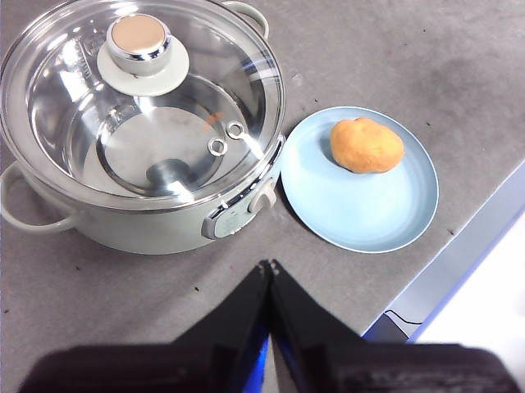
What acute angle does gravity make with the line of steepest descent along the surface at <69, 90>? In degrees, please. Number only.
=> 15
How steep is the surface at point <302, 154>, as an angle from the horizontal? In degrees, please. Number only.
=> 9
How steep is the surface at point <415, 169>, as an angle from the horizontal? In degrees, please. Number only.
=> 29
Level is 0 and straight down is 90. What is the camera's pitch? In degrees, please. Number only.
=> 65
